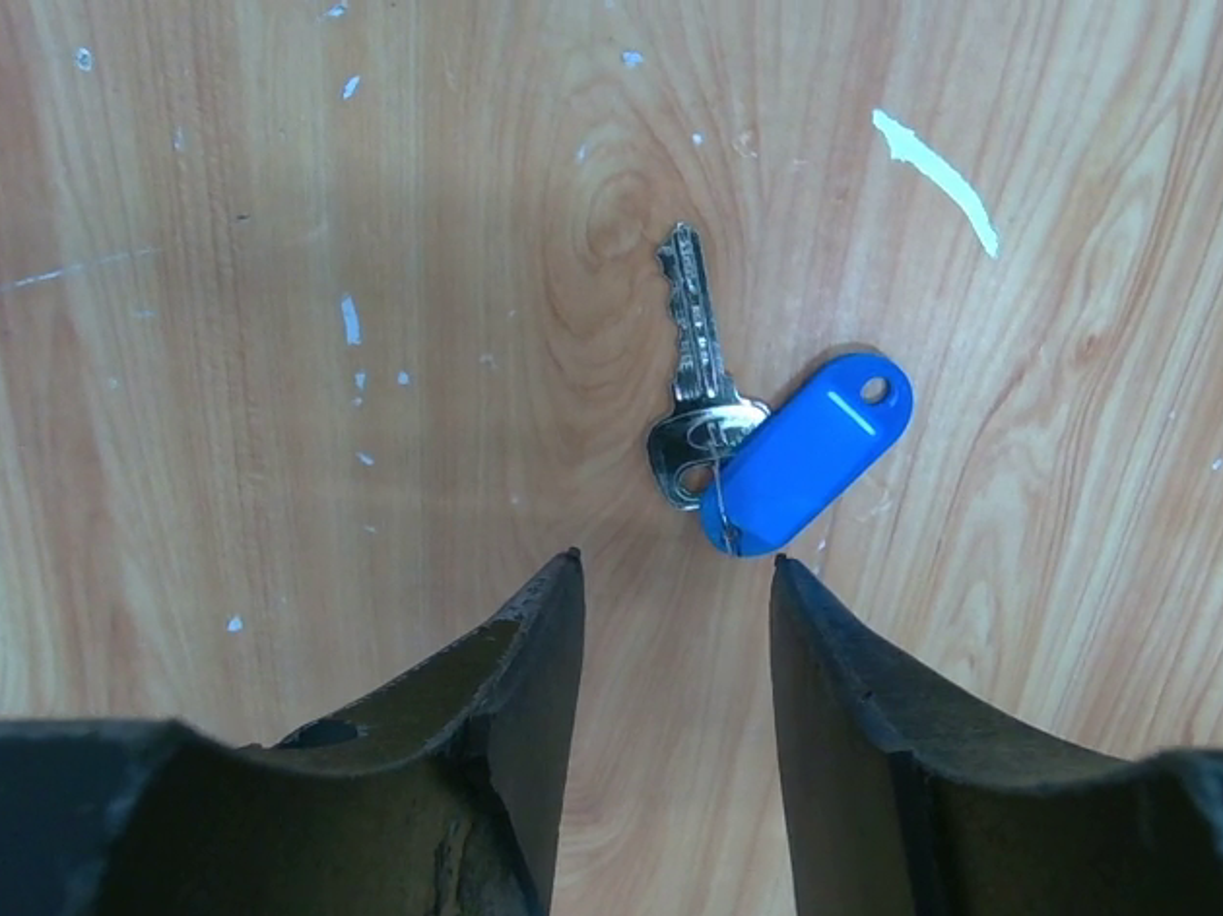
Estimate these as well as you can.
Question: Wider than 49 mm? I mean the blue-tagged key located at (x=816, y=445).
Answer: No.

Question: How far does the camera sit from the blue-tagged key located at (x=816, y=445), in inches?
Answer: 6.2 in.

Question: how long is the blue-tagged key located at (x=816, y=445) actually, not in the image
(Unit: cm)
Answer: 4.8 cm.

